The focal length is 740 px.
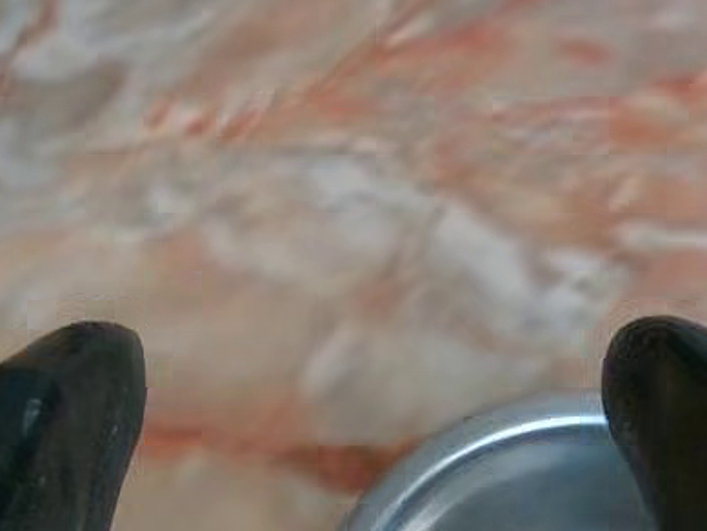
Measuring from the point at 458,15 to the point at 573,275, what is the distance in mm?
177

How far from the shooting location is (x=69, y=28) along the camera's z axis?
41.3cm

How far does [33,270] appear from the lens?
0.918ft

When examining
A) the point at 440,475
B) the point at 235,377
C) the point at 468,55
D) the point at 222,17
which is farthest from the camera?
the point at 222,17

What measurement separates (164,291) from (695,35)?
0.843 ft

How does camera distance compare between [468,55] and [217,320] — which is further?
[468,55]

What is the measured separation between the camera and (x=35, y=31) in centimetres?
41.7

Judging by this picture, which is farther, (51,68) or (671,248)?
(51,68)

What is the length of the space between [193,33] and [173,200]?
0.134m

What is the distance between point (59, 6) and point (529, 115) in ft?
0.952

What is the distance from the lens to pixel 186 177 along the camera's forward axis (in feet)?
1.013

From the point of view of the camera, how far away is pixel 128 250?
28.2 centimetres

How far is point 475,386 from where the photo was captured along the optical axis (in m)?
0.224

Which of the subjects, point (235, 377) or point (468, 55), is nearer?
point (235, 377)

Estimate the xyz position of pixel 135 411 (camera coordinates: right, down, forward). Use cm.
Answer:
(-2.9, 1.9, 9.6)

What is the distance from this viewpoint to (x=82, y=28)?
0.412 meters

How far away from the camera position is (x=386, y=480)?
0.177 meters

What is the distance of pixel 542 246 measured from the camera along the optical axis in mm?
260

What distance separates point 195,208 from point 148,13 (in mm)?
176

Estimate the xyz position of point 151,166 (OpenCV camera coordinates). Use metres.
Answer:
(-0.087, -0.042, 0.316)

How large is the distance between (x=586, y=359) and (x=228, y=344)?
11.4 centimetres

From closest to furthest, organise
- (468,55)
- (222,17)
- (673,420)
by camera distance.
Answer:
1. (673,420)
2. (468,55)
3. (222,17)

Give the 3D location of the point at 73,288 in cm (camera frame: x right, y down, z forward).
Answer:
(-10.4, 0.9, 27.1)
